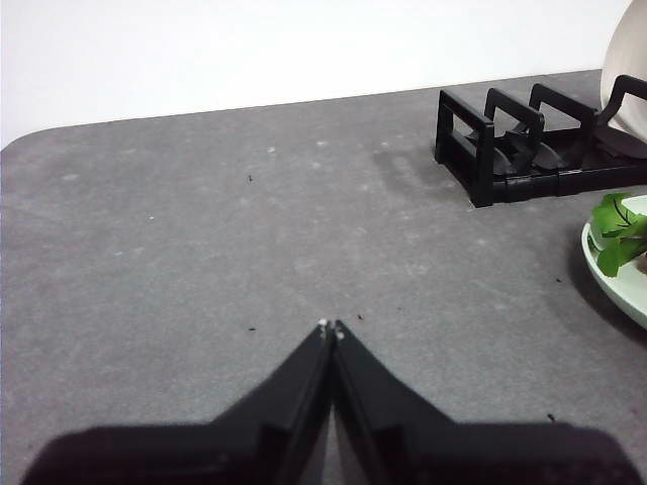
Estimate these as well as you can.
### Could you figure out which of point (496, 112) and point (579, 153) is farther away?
Point (496, 112) sits farther back.

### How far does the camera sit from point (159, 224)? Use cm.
44 centimeters from the camera.

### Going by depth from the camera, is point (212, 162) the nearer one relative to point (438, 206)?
nope

